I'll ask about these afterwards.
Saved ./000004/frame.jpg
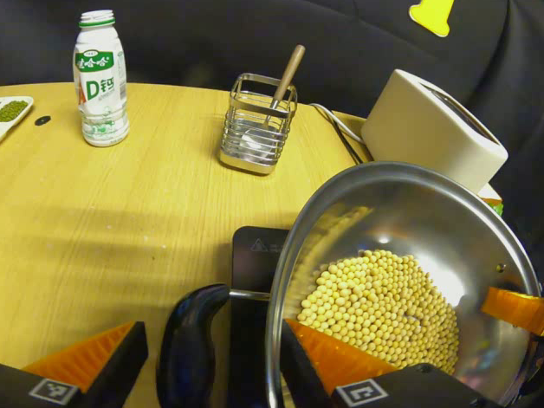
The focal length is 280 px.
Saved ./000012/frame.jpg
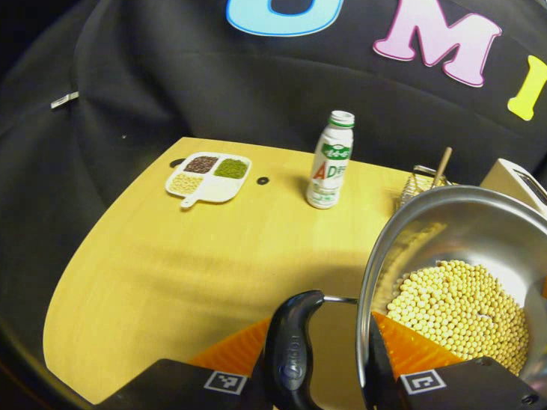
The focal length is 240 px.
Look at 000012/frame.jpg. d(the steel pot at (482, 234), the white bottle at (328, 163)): 10.5 inches
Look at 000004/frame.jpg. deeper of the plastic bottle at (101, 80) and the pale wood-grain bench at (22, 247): the plastic bottle
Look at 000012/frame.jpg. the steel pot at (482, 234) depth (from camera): 6.9 inches
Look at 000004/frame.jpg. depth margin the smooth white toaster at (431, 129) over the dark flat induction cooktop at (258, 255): 3.9 inches
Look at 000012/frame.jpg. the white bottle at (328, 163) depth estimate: 15.1 inches
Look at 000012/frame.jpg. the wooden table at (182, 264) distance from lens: 13.4 inches
